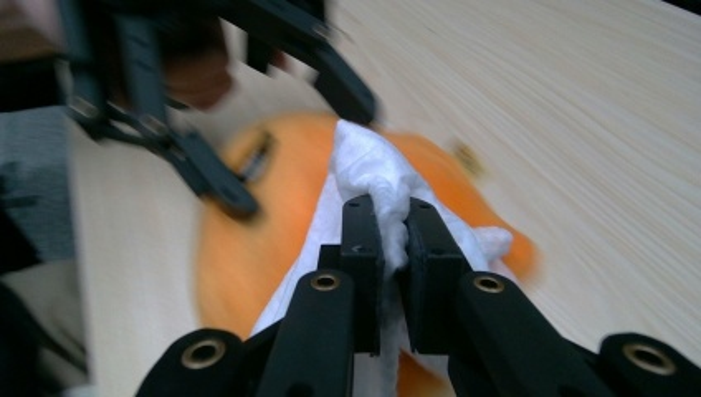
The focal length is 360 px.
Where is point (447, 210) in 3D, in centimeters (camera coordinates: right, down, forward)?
(2.8, 0.4, 10.3)

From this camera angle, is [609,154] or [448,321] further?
[609,154]

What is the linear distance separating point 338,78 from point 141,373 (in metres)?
0.169

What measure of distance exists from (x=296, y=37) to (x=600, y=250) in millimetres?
206

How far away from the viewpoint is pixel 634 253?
0.208 m

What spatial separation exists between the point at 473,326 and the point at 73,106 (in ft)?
0.464

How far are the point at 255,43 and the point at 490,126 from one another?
0.615 ft

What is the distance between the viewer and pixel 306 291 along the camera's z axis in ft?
0.210

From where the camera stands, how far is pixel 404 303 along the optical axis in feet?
0.283

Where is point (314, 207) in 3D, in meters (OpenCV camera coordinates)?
(-0.010, 0.003, 0.106)

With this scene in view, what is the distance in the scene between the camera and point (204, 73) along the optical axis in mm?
187

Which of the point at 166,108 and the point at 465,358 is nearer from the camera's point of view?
the point at 465,358

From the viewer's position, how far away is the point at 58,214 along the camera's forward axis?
1.073 metres

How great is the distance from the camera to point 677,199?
0.231m

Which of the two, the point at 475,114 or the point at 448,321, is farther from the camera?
the point at 475,114

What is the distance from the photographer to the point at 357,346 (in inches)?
2.97

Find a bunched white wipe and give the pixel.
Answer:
(372, 174)

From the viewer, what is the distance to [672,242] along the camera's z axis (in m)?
0.212
